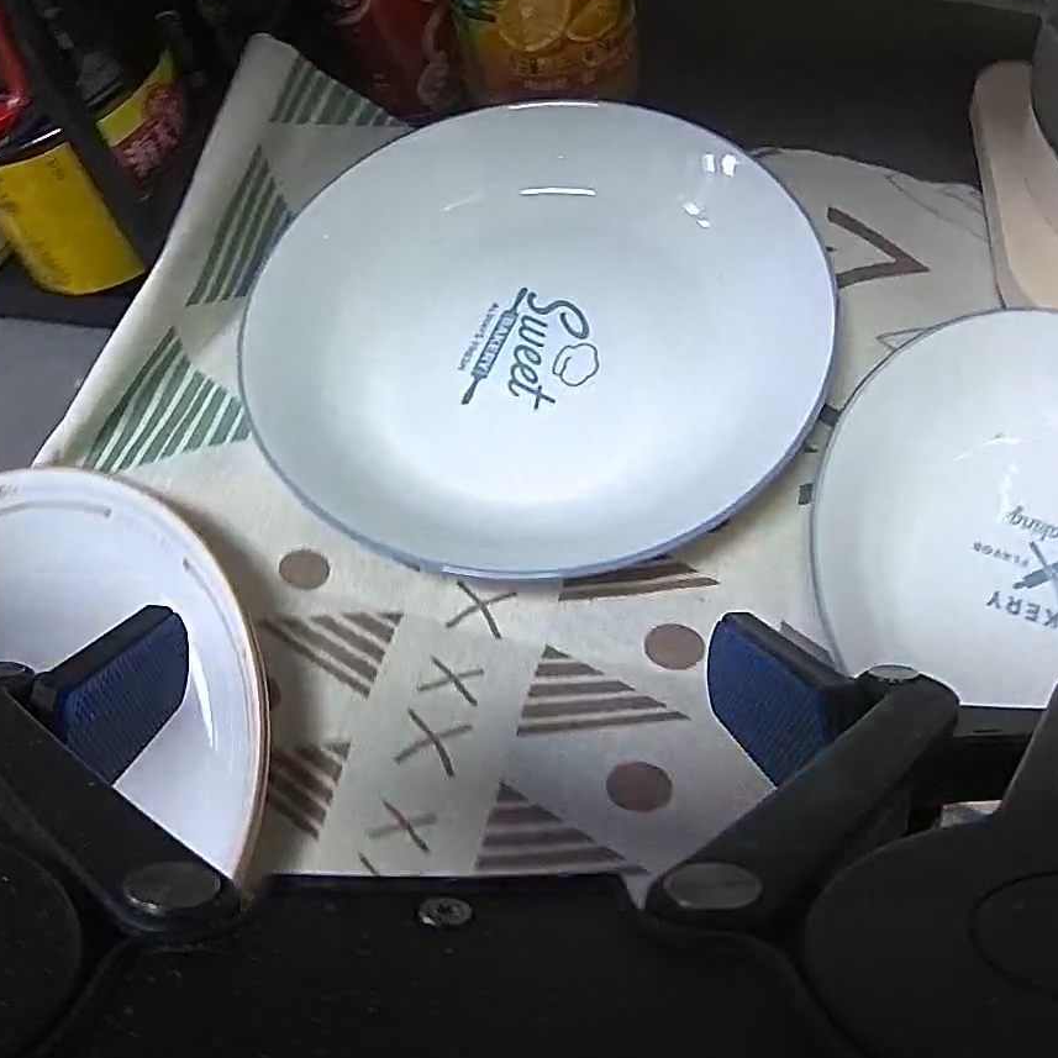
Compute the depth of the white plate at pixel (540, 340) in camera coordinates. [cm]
33.4 cm
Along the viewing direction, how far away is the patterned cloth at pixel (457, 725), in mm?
258 mm
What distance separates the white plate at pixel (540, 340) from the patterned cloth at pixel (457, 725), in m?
0.143 m
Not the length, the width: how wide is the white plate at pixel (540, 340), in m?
0.198 m
